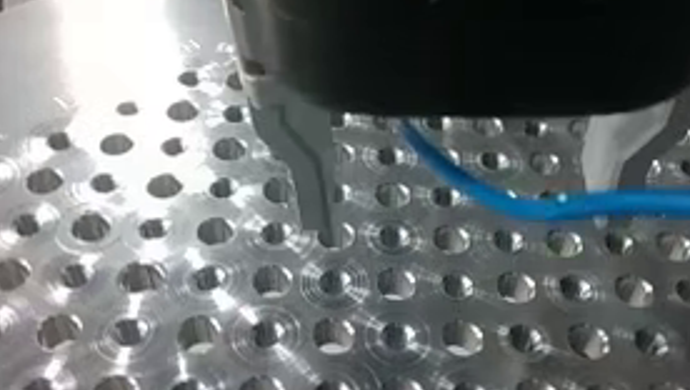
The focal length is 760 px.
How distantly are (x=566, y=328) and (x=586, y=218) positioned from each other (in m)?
0.034

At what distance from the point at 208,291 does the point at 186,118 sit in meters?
0.059

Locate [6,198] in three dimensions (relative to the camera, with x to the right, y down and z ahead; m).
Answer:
(-0.081, 0.001, 0.189)

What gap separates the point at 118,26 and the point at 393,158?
98 mm

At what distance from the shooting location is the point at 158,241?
7.16 inches

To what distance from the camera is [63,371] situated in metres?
0.159

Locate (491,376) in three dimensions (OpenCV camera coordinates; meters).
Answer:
(0.031, 0.039, 0.160)

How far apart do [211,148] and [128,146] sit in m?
0.021

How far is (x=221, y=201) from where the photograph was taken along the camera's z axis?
191 mm

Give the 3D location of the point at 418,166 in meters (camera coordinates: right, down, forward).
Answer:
(0.020, -0.008, 0.203)

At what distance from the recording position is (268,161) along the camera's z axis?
202 millimetres

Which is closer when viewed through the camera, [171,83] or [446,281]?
[446,281]

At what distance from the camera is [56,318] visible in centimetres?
16.7

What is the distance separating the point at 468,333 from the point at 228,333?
52mm

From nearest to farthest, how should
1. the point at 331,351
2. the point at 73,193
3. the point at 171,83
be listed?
1. the point at 331,351
2. the point at 73,193
3. the point at 171,83

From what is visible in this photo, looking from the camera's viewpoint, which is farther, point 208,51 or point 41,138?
point 208,51

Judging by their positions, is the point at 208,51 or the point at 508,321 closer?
the point at 508,321

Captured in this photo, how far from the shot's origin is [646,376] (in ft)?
0.528

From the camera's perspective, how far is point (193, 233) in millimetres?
184

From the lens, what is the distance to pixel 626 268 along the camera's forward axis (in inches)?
7.12

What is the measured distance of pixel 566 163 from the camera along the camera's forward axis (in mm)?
205

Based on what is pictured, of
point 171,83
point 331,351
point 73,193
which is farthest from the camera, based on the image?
point 171,83

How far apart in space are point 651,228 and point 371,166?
74 mm
